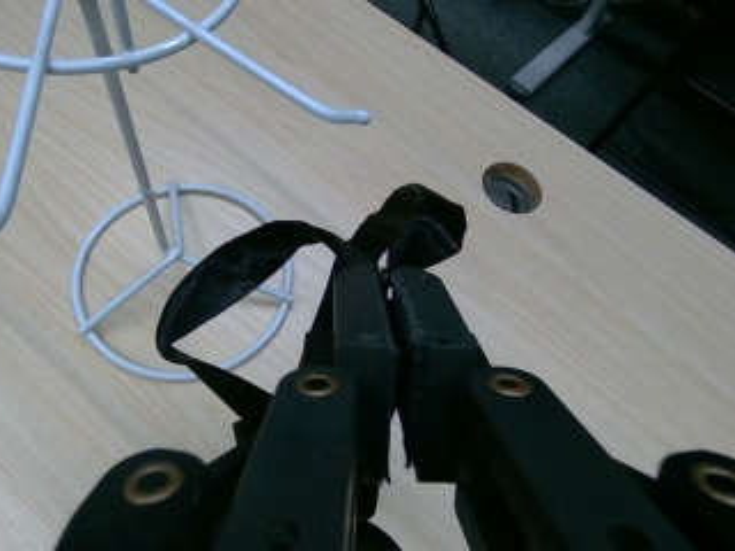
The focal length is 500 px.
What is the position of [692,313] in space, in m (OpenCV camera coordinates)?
(0.240, 0.028, 0.382)

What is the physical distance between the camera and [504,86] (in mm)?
1440

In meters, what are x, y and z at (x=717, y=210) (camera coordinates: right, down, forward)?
(0.923, -0.173, 1.366)

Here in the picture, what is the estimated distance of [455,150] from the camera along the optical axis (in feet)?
1.34

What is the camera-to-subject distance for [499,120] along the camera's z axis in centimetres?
43.2

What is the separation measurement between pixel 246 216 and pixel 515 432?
0.998 feet

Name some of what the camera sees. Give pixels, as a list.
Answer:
- strap [249,269]

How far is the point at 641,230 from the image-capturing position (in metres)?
0.41

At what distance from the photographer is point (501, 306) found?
352 mm

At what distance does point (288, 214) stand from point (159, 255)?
91mm

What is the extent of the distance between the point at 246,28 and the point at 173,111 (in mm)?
112

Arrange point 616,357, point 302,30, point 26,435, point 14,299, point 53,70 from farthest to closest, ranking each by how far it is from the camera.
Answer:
point 302,30 → point 616,357 → point 14,299 → point 26,435 → point 53,70

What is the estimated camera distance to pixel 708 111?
93.6cm

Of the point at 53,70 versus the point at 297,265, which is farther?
the point at 297,265

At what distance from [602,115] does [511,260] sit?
4.226 ft

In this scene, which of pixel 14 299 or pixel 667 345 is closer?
pixel 14 299

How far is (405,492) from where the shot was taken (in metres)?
0.28

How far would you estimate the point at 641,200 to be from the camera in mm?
422
